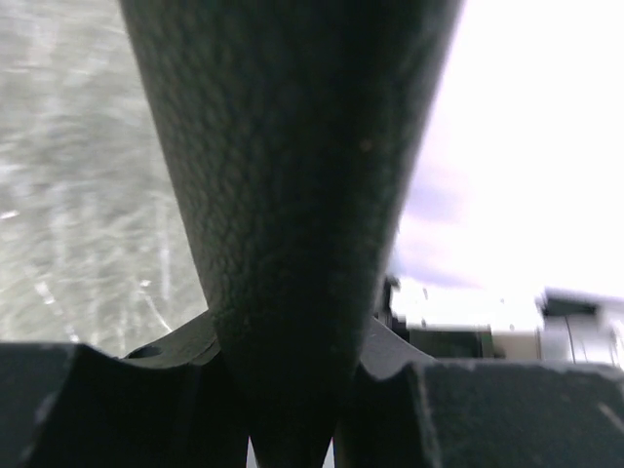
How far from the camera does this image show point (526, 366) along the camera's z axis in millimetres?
33

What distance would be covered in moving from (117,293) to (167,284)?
0.057m

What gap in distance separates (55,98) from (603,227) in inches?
31.50

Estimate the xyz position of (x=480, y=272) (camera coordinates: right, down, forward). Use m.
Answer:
(0.365, 0.078, 0.820)

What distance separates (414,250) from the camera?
2.926 ft

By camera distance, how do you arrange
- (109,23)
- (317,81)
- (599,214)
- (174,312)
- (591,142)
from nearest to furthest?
(317,81)
(109,23)
(174,312)
(591,142)
(599,214)

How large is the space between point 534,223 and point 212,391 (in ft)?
2.524

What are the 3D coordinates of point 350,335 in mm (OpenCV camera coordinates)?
(7, 18, 68)

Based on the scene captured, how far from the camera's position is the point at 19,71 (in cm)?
32.1

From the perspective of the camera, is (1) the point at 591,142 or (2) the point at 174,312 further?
(1) the point at 591,142

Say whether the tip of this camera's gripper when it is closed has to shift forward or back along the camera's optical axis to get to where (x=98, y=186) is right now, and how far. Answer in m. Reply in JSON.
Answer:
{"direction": "forward", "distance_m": 0.228}

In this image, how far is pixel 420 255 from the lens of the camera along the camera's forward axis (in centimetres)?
89.1

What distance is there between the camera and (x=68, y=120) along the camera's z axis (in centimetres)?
35.2

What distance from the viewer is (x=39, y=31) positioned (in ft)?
1.081

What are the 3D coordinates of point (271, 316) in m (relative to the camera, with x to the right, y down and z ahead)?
(-0.007, 0.014, 0.065)

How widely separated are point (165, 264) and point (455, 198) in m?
0.576

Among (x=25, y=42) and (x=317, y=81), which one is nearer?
(x=317, y=81)

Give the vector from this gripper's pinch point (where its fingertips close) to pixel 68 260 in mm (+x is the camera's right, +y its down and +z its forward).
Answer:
(-225, 6, 212)

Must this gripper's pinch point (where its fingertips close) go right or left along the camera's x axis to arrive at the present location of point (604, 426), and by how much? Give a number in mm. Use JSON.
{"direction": "right", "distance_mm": 29}

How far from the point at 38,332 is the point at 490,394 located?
16.45 inches

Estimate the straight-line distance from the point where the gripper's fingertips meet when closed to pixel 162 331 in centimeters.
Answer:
35.2

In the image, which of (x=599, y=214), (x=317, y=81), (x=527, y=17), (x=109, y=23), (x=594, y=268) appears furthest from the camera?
(x=594, y=268)

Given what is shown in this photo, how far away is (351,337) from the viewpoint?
0.226 ft

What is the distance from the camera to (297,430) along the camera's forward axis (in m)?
0.085

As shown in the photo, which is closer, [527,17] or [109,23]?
[109,23]

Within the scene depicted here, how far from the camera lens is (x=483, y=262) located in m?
0.805

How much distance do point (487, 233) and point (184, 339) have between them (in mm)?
787
